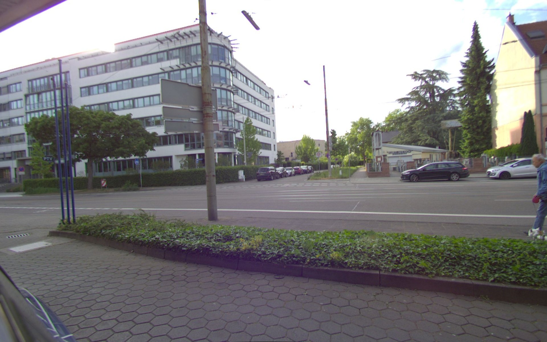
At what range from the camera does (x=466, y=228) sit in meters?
6.70

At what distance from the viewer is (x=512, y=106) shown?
103 ft

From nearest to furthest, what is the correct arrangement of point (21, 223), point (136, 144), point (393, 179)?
point (21, 223) → point (393, 179) → point (136, 144)

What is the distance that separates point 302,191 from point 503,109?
30706 millimetres

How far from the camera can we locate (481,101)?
122ft

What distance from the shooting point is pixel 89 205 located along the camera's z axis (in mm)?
18038

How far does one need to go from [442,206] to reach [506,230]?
13.8ft

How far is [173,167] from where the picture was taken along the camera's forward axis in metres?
42.7

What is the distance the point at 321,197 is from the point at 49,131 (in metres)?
30.2

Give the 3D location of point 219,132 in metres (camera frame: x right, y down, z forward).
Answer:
(-1.75, -1.29, 9.98)

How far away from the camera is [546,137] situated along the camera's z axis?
85.8 feet

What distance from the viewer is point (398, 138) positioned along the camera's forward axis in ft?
247

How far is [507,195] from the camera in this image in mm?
11661

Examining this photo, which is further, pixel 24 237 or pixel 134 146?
pixel 134 146

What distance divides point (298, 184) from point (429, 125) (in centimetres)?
5589

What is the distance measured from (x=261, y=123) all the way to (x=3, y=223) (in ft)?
180

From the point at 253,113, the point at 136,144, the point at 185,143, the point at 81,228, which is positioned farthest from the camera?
the point at 253,113

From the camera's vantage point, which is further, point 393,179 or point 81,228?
point 393,179

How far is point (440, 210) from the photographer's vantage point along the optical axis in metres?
9.53

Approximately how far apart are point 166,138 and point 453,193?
4292cm

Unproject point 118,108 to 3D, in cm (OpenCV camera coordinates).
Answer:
(-2424, -963, 4583)

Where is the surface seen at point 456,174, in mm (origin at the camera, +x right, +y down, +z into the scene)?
(14554, 372, 22139)

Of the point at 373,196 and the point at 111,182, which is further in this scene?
the point at 111,182
